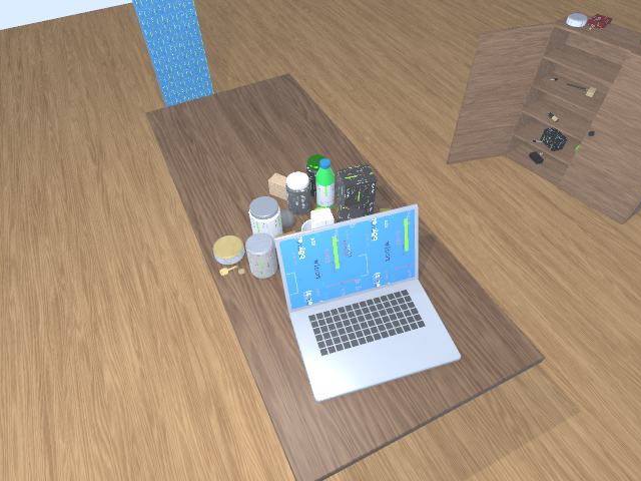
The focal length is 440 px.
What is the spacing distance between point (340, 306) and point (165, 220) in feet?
5.51

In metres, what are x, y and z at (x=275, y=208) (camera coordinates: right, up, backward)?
(-0.118, 0.084, -1.154)

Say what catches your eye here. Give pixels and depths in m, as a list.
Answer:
- can (228, 250): 1.200 m
- jar (298, 193): 1.257 m
- bottle (325, 185): 1.267 m
- box (357, 188): 1.183 m

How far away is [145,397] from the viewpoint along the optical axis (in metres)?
1.81

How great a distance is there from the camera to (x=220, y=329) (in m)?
2.02

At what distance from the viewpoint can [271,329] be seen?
1.08 meters

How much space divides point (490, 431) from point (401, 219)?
1.13 m

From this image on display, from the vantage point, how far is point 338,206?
1.31 meters

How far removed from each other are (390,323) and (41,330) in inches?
70.08

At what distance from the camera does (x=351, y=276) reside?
109.2 cm

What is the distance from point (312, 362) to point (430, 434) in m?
0.95

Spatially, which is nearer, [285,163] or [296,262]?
[296,262]

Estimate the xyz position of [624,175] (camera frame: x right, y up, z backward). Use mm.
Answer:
(1535, 327, -2259)

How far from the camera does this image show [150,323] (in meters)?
2.04

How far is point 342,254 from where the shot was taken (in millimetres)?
1054

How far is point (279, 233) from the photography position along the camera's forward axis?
1.22 m

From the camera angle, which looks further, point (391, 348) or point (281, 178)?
point (281, 178)
